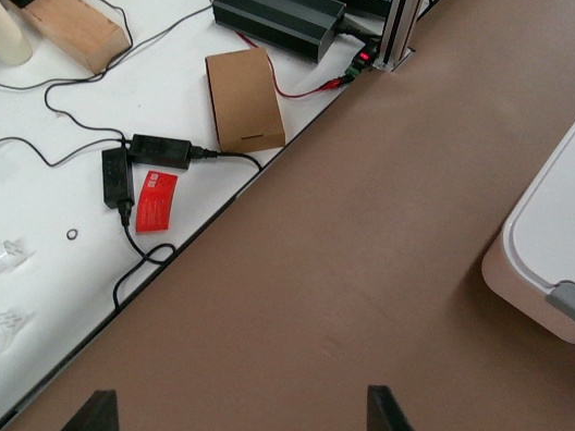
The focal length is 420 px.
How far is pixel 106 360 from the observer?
2.070 feet

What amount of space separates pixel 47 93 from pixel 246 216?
1.610 feet

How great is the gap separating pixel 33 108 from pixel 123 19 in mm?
274

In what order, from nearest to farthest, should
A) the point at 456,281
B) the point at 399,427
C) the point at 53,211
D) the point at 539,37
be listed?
the point at 399,427, the point at 456,281, the point at 53,211, the point at 539,37

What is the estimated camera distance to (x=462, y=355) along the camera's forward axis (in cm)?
63.2

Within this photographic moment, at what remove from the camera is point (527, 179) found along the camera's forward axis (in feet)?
2.462

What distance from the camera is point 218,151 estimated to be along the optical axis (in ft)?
2.552

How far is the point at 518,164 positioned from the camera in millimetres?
762

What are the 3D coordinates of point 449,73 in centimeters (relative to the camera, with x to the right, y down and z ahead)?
(31.4, -27.6, 84.5)

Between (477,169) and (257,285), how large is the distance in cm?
43.7

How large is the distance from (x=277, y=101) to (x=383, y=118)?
0.666 feet

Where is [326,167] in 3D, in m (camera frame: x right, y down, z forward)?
(0.068, -0.086, 0.765)

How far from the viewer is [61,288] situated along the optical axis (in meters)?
0.673

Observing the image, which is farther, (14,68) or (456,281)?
(14,68)

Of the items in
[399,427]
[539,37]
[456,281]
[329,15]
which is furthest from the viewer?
[539,37]

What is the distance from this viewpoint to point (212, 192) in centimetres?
74.5

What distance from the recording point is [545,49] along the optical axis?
0.865 meters

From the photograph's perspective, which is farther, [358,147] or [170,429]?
[358,147]

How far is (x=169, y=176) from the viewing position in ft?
2.474

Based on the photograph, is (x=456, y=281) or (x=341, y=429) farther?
(x=456, y=281)

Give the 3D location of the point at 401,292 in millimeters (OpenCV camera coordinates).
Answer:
(180, 122, 672)

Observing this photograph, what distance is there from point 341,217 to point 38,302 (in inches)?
20.49

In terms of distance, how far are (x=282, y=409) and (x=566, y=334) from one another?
0.422 m
